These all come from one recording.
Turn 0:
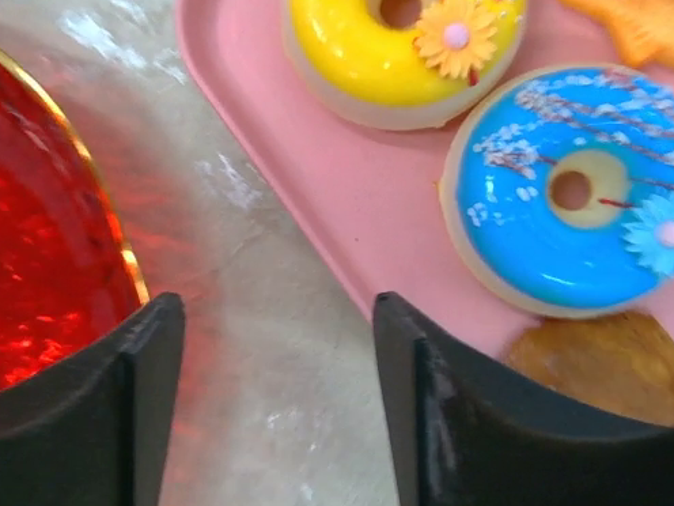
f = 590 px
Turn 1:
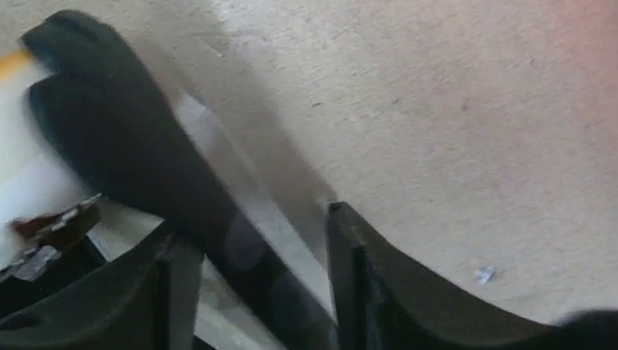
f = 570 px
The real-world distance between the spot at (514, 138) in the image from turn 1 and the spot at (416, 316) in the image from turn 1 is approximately 8.1 centimeters.
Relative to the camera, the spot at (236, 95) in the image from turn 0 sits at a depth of 19.2 centimeters.
